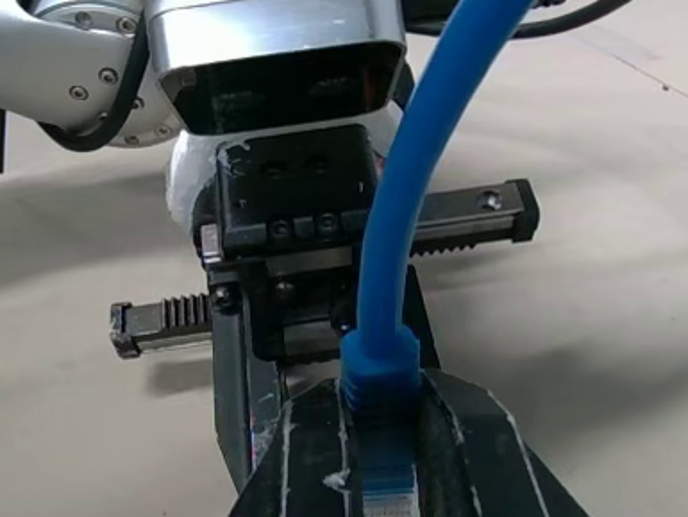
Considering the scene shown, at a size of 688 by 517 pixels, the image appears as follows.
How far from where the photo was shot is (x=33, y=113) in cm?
21.9

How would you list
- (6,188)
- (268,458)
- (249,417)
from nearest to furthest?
1. (268,458)
2. (249,417)
3. (6,188)

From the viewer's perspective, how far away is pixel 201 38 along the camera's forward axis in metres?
0.110

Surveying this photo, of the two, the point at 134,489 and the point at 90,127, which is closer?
the point at 134,489

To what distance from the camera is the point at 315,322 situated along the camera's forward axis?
0.161 metres

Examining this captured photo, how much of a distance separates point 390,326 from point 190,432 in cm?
10.7

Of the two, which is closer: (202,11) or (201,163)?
(202,11)

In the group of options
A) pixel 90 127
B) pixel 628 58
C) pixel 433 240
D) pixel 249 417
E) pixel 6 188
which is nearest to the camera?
pixel 249 417

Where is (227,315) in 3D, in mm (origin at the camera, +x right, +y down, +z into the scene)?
(-26, 13, 156)

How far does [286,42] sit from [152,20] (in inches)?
0.85

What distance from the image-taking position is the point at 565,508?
66 millimetres

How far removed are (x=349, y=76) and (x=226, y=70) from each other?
0.068ft

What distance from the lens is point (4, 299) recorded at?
0.736 feet

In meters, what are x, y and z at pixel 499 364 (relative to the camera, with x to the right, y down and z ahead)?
(0.042, 0.029, 0.190)

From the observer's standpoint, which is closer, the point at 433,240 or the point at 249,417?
the point at 249,417

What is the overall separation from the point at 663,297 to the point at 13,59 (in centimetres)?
20.0

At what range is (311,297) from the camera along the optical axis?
6.33 inches

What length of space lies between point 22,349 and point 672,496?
17.7 cm

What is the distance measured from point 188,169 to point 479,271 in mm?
102

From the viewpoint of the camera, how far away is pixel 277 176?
151 mm

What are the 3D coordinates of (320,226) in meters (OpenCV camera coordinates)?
(-0.005, -0.006, 0.145)

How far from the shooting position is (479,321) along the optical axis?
0.672 ft

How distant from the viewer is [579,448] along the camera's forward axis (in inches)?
6.55
